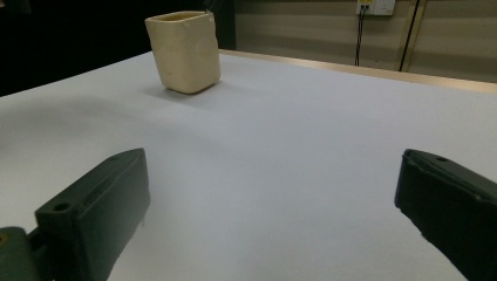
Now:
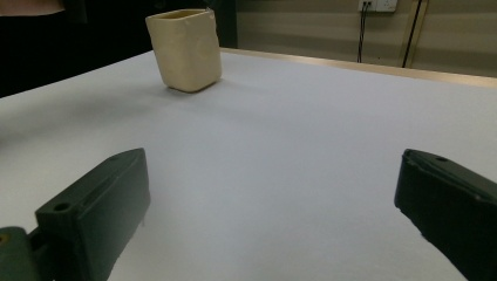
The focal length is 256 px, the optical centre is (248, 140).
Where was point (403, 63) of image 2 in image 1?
[400, 67]
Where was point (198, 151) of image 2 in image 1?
[197, 153]
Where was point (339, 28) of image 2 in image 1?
[337, 31]
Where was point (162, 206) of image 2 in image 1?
[161, 208]
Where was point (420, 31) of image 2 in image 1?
[416, 34]
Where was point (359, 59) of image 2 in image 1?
[356, 62]
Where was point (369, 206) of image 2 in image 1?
[367, 209]
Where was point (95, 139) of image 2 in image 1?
[94, 140]
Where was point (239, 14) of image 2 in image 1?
[238, 16]
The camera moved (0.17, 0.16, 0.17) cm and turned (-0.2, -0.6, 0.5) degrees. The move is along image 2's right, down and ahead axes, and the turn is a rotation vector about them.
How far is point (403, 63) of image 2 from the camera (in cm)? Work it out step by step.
Match in image 1: (400, 67)
Lens distortion: small
With the camera's turn undone = (400, 67) rotated by (0.2, 0.6, -0.5) degrees = (403, 64)
Disparity in y = 64 - 63 = 1 px, too small to triangulate
Estimated depth ~ 131.4 cm
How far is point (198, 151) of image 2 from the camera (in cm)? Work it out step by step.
Match in image 1: (197, 153)
Lens distortion: small
With the camera's turn undone = (197, 153) rotated by (0.2, 0.6, -0.5) degrees = (200, 153)
Disparity in x = 200 - 198 = 2 px, too small to triangulate
Estimated depth ~ 26.7 cm
